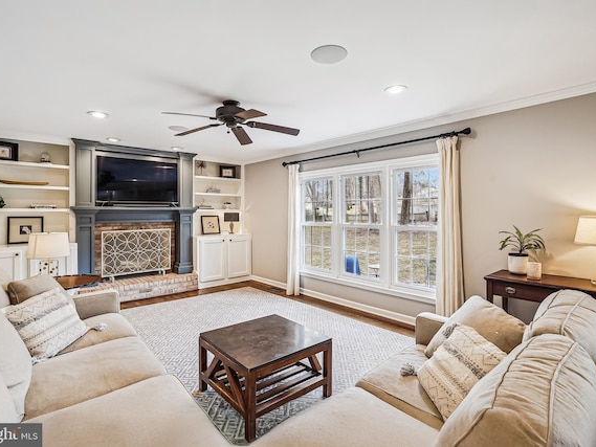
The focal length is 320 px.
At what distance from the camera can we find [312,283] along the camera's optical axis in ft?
17.1

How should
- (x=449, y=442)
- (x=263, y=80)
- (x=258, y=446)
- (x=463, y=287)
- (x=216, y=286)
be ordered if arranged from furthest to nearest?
(x=216, y=286), (x=463, y=287), (x=263, y=80), (x=258, y=446), (x=449, y=442)

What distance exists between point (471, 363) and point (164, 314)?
388 centimetres

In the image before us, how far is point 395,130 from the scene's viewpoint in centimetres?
394

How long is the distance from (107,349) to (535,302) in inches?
130

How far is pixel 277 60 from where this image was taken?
2.26 meters

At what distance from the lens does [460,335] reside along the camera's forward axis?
1690 mm

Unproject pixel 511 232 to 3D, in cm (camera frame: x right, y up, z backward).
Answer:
(209, -9, -309)

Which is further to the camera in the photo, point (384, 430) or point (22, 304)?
point (22, 304)

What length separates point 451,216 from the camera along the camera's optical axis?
11.2 ft

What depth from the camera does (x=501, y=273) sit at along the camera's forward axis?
9.55 feet

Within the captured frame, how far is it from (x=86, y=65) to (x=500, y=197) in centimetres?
375

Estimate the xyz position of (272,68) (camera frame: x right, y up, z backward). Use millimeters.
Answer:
(-185, 1153, -2393)

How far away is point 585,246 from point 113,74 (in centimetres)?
410

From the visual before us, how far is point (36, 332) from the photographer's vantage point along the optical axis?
2.02m

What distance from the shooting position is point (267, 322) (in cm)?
264

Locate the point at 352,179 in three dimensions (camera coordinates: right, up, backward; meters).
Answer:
(0.80, 0.64, -4.66)

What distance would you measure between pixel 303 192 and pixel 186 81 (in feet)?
9.87

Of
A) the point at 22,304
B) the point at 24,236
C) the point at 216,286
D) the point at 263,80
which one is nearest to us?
the point at 22,304

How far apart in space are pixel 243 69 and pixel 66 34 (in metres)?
1.08

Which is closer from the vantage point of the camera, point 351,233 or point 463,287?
point 463,287

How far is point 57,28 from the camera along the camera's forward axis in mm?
1914

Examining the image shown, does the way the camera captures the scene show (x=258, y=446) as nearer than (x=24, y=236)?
Yes
